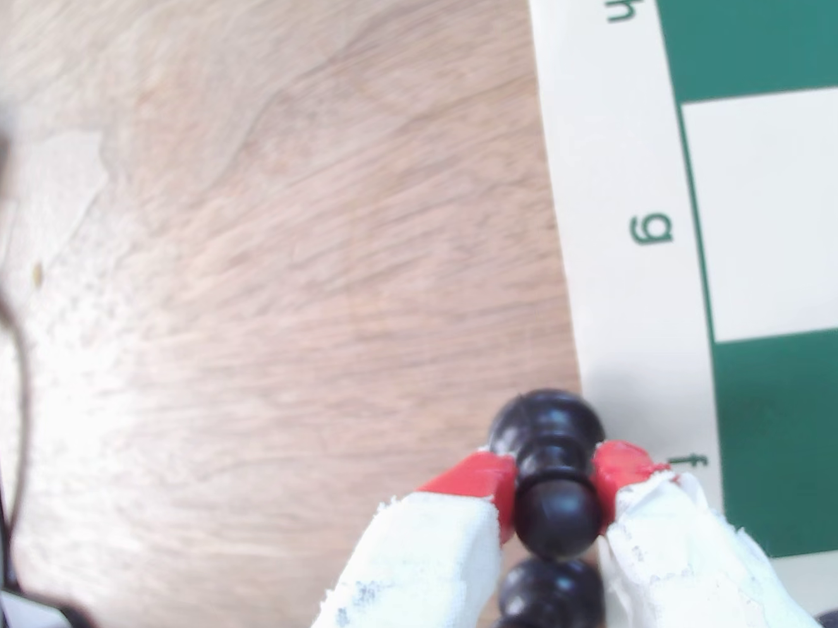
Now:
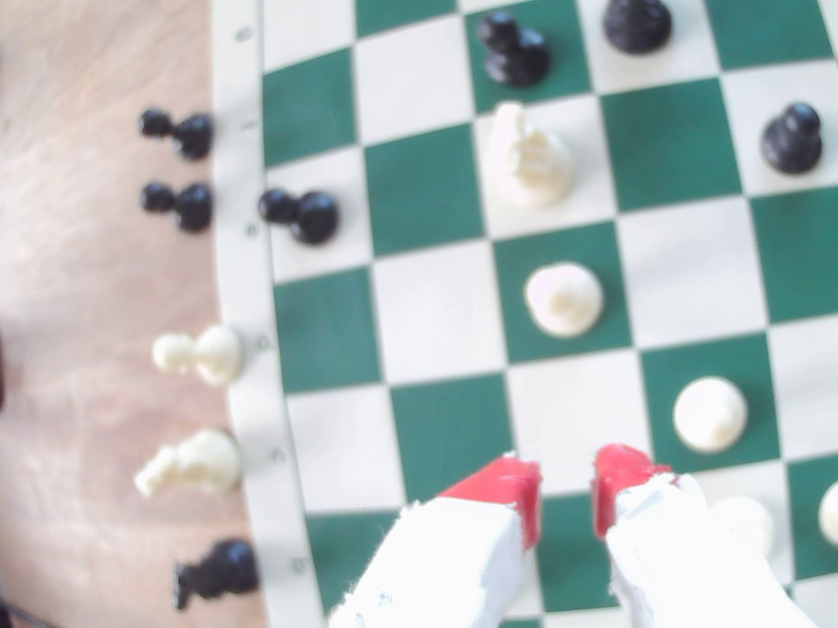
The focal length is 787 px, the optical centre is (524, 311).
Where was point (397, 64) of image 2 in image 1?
out of view
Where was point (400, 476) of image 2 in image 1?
out of view
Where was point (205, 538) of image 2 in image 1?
out of view
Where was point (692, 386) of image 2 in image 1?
out of view
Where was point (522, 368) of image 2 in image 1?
out of view
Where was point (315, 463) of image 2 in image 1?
out of view
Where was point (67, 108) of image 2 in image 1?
[171, 289]
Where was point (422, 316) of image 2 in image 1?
out of view
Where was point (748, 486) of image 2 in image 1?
out of view
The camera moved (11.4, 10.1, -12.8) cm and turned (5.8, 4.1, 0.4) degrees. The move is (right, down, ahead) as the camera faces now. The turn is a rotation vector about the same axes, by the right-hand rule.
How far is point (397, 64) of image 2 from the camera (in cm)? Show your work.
Match in image 1: out of view, so can't triangulate
Depth: about 23.7 cm
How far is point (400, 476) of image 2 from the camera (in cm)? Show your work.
Match in image 1: out of view, so can't triangulate
Depth: about 22.8 cm
